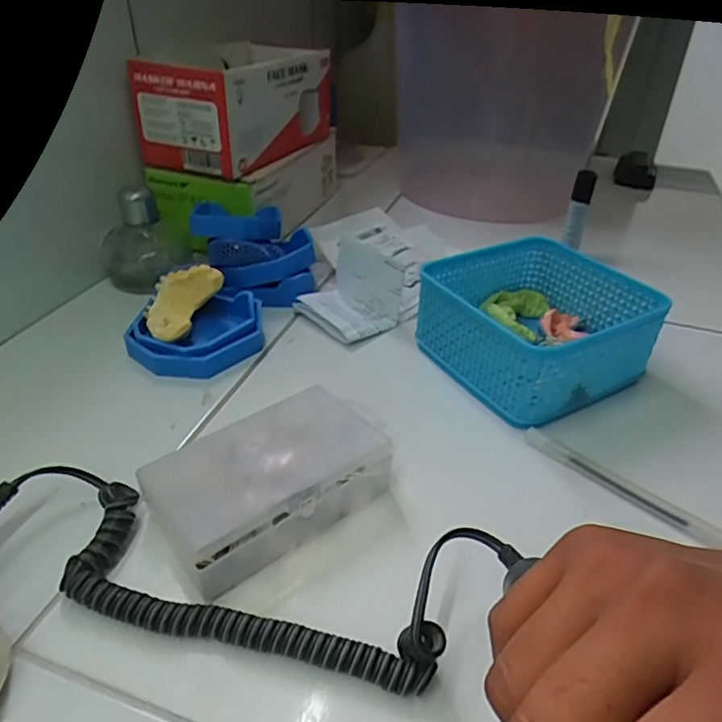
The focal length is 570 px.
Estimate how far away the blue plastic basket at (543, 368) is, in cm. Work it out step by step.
Endpoints: (417, 310), (669, 310)
Physical size ≈ 18.3 cm
Size in the image = 669 - 417 = 252 px
Distance = focal length × physical size / size in the image = 570 × 18.3 / 252 = 41.4 cm
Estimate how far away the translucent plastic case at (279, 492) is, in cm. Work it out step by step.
Endpoints: (171, 547), (371, 422)
Physical size ≈ 12.5 cm
Size in the image = √((371 - 171)² + (547 - 422)²) = 236 px
Distance = focal length × physical size / size in the image = 570 × 12.5 / 236 = 30.2 cm
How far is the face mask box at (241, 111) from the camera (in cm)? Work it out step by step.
Endpoints: (133, 111), (330, 111)
Physical size ≈ 19.1 cm
Size in the image = 330 - 133 = 197 px
Distance = focal length × physical size / size in the image = 570 × 19.1 / 197 = 55.3 cm
